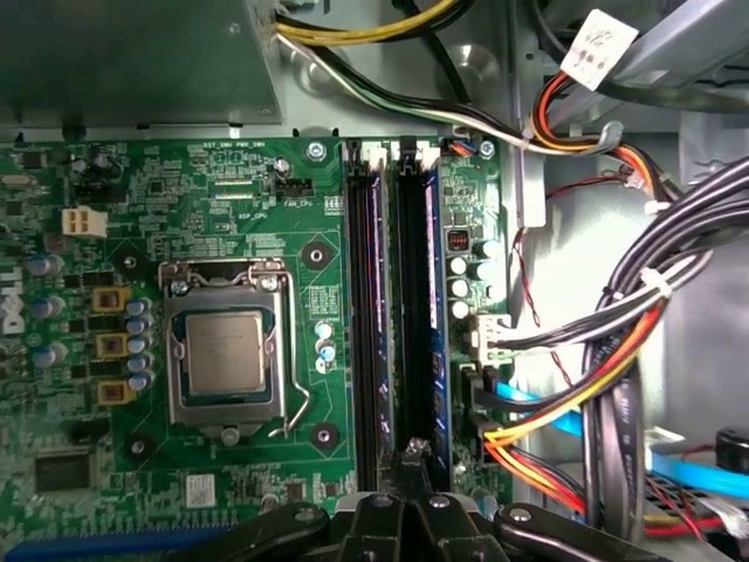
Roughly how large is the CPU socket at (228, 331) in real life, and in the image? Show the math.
True size ≈ 7.4 cm
Opposite edges: (225, 261), (235, 442)
Size in the image = √((235 - 225)² + (442 - 261)²) = 181 px
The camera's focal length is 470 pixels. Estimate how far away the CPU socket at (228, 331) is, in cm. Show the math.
Depth = focal length × true size / size in the image = 470 × 7.4 / 181 = 19.2 cm
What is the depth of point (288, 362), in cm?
19.1
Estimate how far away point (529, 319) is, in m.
0.213
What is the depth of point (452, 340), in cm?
19.7
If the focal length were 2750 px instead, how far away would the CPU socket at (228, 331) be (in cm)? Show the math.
Depth = focal length × true size / size in the image = 2750 × 7.4 / 181 = 112.4 cm
